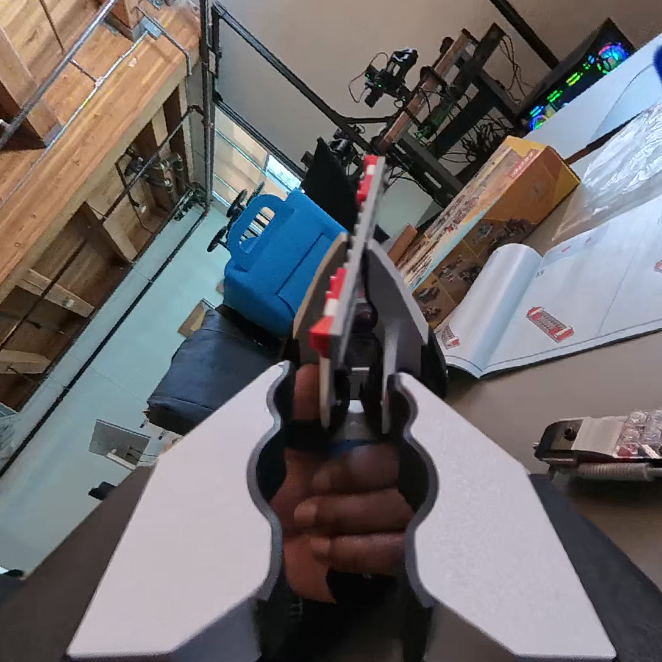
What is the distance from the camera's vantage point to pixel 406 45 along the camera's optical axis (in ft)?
12.067

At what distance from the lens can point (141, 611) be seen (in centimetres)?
6.3

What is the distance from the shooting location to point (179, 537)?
7.5 centimetres

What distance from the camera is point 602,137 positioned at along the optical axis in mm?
505

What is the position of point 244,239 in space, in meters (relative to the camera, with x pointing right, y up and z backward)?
(-0.216, 0.208, -1.316)

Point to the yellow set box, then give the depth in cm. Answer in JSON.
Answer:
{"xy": [492, 206], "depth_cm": 48.4}

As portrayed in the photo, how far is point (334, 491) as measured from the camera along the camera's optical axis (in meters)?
0.219

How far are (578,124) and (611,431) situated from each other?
1.670ft

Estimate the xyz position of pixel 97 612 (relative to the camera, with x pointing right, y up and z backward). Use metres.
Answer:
(-0.032, -0.039, -0.063)

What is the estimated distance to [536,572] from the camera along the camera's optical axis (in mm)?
69

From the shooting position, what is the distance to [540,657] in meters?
0.056

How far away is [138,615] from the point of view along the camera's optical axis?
0.062 metres

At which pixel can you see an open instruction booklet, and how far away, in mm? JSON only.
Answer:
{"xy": [650, 289], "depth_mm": 268}
